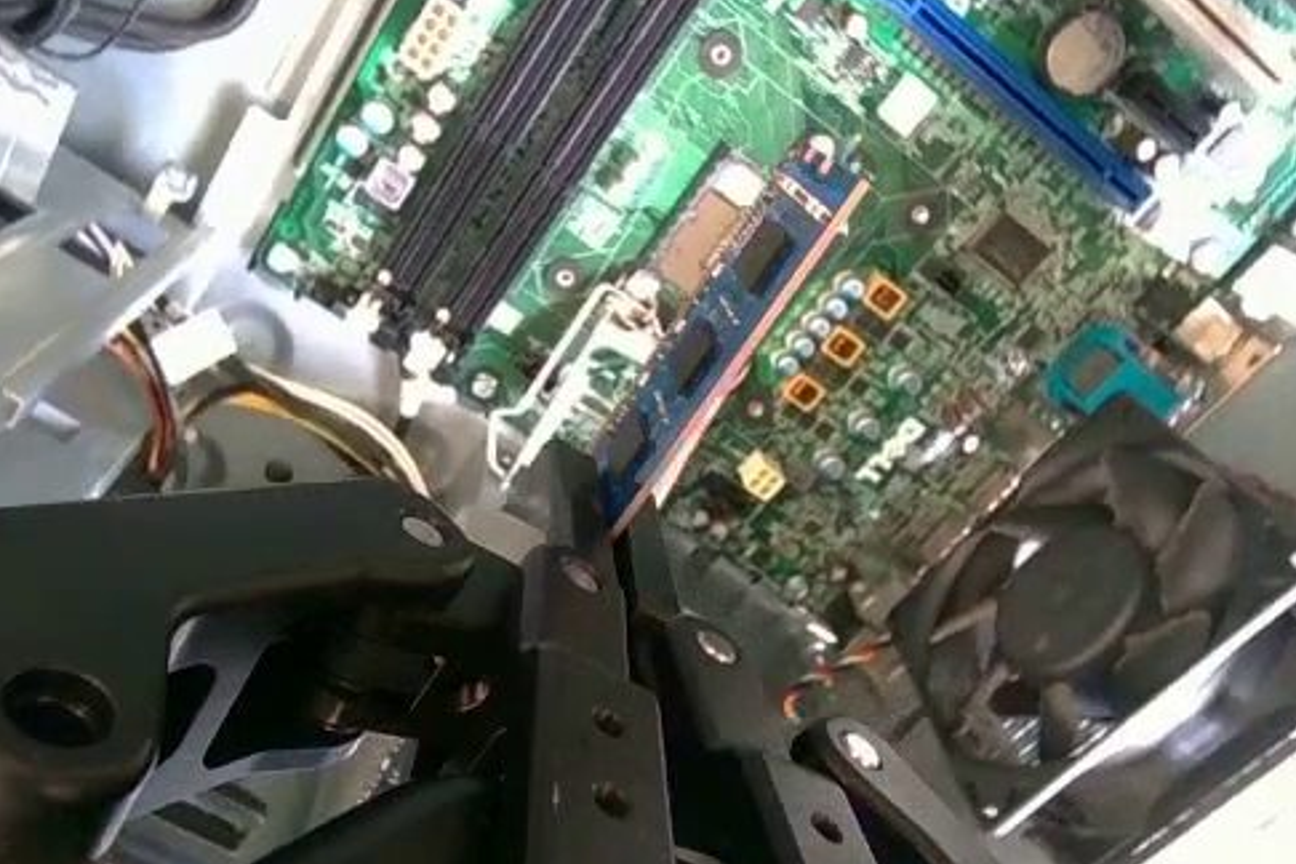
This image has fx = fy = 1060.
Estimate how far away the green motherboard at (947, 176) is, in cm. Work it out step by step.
Real size ≈ 16.7 cm
Opposite edges: (700, 4), (1170, 332)
Apparent size = √((1170 - 700)² + (332 - 4)²) = 573 px
Distance from the camera = focal length · real size / apparent size = 1060 · 16.7 / 573 = 30.9 cm
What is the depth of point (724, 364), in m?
0.136
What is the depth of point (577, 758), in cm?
8.5
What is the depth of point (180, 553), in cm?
8.9
